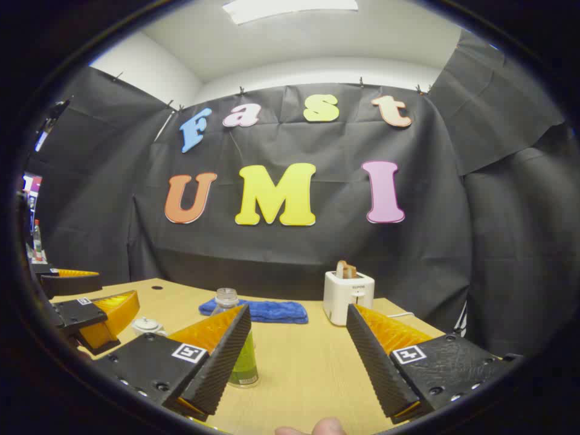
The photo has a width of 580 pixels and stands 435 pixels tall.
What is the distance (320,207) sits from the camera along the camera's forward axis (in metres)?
0.804

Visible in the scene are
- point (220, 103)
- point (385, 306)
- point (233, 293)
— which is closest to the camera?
point (233, 293)

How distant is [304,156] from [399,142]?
0.495 m

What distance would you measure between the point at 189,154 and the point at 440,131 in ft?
5.018

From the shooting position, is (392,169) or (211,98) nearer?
(392,169)

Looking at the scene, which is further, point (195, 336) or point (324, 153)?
point (324, 153)

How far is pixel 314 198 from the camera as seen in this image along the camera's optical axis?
82.1cm

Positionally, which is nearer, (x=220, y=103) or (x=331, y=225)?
(x=331, y=225)

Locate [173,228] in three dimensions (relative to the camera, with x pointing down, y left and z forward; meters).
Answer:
(0.065, 0.657, 0.940)

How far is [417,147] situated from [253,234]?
0.924 metres

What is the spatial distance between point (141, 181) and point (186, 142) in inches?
18.22

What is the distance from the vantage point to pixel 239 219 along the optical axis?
87.1cm

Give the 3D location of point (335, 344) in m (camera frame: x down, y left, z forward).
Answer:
(0.350, -0.105, 0.363)

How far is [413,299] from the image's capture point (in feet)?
1.981

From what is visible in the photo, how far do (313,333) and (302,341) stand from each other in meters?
0.057

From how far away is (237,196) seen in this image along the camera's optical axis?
910 mm

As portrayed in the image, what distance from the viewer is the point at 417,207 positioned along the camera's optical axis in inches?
27.00

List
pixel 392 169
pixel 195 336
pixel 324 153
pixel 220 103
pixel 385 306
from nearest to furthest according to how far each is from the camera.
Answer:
pixel 195 336
pixel 385 306
pixel 392 169
pixel 324 153
pixel 220 103

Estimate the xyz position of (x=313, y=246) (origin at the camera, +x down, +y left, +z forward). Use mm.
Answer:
(131, -93, 767)

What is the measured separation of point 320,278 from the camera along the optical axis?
0.733 m

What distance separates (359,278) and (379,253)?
24.8 centimetres

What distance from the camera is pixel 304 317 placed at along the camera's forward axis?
0.519m

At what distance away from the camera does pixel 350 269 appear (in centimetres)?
56.4
